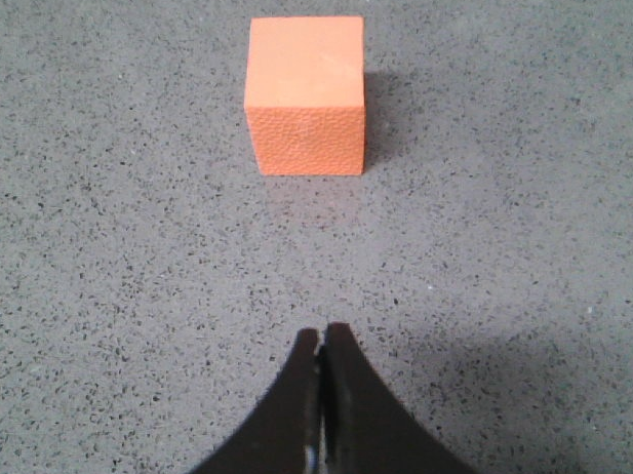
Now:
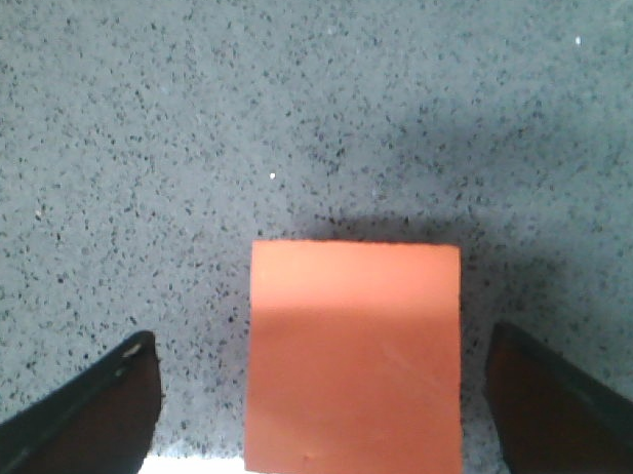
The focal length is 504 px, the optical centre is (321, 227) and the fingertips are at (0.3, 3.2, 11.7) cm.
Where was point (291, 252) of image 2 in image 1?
[272, 22]
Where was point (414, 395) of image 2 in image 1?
[338, 72]
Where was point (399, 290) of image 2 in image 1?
[329, 34]
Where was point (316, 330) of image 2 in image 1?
[284, 50]
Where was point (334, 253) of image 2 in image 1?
[295, 21]
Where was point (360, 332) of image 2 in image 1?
[308, 50]
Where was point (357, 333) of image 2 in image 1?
[307, 50]
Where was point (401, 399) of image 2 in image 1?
[331, 74]
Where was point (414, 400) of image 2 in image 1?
[338, 74]
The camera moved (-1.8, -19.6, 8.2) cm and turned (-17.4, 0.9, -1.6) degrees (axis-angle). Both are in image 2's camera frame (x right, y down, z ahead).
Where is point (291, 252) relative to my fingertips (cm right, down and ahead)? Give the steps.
In image 1: (272, 22)
Lens distortion: small
Without the rotation = (272, 22) rotated by (17.4, -0.9, 1.6) degrees = (263, -191)
Shift in y = -191 - 252 = -443 px
Pixels from centre = -191 - 227 = -418 px
Depth = (focal length × move down - pixels from centre × move ahead) / shift = (504 × (-19.6) - (-418) × 8.2) / (-443) = (-9878.4 - (-3427.6)) / (-443) = -6450.8 / (-443) = 14.6 cm
Right of the camera = (x - centre x) × depth / focal length = (291 - 321) × 14.6 / 504 = -0.9 cm
Down from the camera = (y - centre y) × depth / focal length = (252 - 227) × 14.6 / 504 = 0.7 cm
From the fingertips = (right, down, depth) - fingertips = (-0.9, 0.7, 14.6) - (0.3, 3.2, 11.7) = (-1.2, -2.5, 2.9) cm
Between the fingers? no
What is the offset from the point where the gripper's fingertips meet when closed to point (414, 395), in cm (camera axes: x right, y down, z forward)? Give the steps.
In image 1: (338, 72)
Lens distortion: small
Without the rotation = (338, 72) rotated by (17.4, -0.9, 1.6) degrees = (339, -119)
Shift in y = -119 - 395 = -514 px
Pixels from centre = -119 - 227 = -346 px
Depth = (focal length × move down - pixels from centre × move ahead) / shift = (504 × (-19.6) - (-346) × 8.2) / (-514) = (-9878.4 - (-2837.2)) / (-514) = -7041.2 / (-514) = 13.7 cm
Right of the camera = (x - centre x) × depth / focal length = (414 - 321) × 13.7 / 504 = 2.5 cm
Down from the camera = (y - centre y) × depth / focal length = (395 - 227) × 13.7 / 504 = 4.6 cm
From the fingertips = (right, down, depth) - fingertips = (2.5, 4.6, 13.7) - (0.3, 3.2, 11.7) = (2.2, 1.4, 2.0) cm
Between the fingers? no
